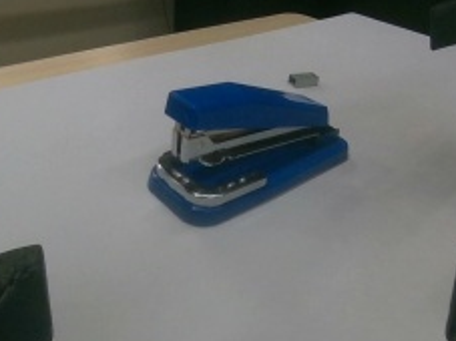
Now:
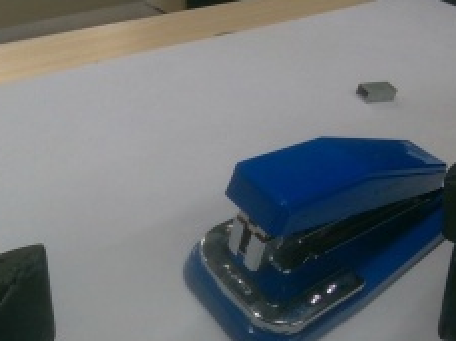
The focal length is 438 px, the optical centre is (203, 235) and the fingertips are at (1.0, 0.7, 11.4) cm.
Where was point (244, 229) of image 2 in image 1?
[178, 136]
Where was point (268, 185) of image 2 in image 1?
[184, 99]
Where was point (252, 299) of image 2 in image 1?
[188, 185]
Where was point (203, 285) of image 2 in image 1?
[160, 188]
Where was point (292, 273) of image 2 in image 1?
[214, 168]
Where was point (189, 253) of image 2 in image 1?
[150, 172]
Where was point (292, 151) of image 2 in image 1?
[206, 86]
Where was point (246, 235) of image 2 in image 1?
[179, 140]
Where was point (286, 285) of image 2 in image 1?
[211, 177]
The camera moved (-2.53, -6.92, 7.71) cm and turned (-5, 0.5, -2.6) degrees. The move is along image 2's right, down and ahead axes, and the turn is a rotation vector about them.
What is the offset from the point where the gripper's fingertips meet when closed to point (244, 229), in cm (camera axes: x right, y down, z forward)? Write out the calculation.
In image 1: (178, 136)
Lens distortion: small
With the camera's turn undone = (178, 136) rotated by (5, -0.5, 2.6) degrees = (179, 94)
Parallax in y = 94 - 229 = -135 px
Pixels from centre = 94 - 235 = -141 px
Depth = (focal length * move down - pixels from centre * move ahead) / parallax = (438 * (-6.92) - (-141) * 7.71) / (-135) = (-3030.96 - (-1087.11)) / (-135) = -1943.85 / (-135) = 14.4 cm
Right of the camera = (x - centre x) * depth / focal length = (244 - 203) * 14.4 / 438 = 1.3 cm
Down from the camera = (y - centre y) * depth / focal length = (229 - 235) * 14.4 / 438 = -0.2 cm
Offset = (right, down, depth) - fingertips = (1.3, -0.2, 14.4) - (1.0, 0.7, 11.4) = (0.3, -0.9, 3.0) cm
Between the fingers? no
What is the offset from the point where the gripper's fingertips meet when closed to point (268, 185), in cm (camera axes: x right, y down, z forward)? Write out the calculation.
In image 1: (184, 99)
Lens distortion: small
With the camera's turn undone = (184, 99) rotated by (5, -0.5, 2.6) degrees = (187, 55)
Parallax in y = 55 - 185 = -130 px
Pixels from centre = 55 - 235 = -180 px
Depth = (focal length * move down - pixels from centre * move ahead) / parallax = (438 * (-6.92) - (-180) * 7.71) / (-130) = (-3030.96 - (-1387.8)) / (-130) = -1643.16 / (-130) = 12.6 cm
Right of the camera = (x - centre x) * depth / focal length = (268 - 203) * 12.6 / 438 = 1.9 cm
Down from the camera = (y - centre y) * depth / focal length = (185 - 235) * 12.6 / 438 = -1.4 cm
Offset = (right, down, depth) - fingertips = (1.9, -1.4, 12.6) - (1.0, 0.7, 11.4) = (0.9, -2.1, 1.2) cm
Between the fingers? no
